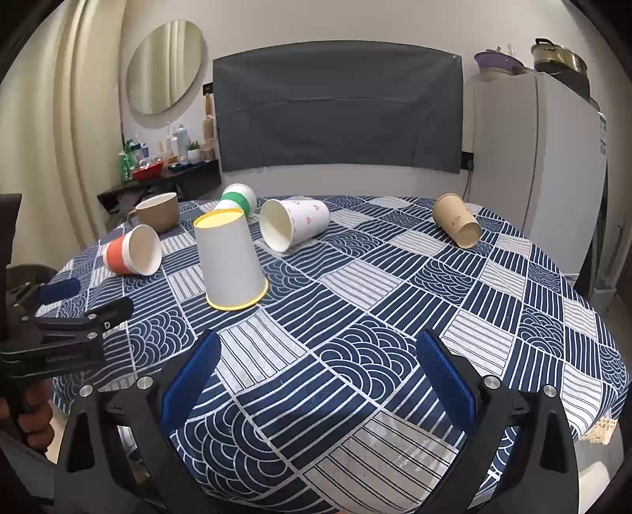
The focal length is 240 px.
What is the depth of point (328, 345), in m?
0.203
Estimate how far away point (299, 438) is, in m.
0.129
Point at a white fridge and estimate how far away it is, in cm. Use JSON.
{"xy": [514, 179], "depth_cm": 61.7}
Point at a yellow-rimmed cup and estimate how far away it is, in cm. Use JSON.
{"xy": [236, 282], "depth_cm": 23.5}
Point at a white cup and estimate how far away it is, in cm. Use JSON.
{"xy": [286, 222], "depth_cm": 33.2}
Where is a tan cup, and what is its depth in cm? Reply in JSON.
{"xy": [450, 213], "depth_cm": 35.1}
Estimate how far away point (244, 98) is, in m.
0.905
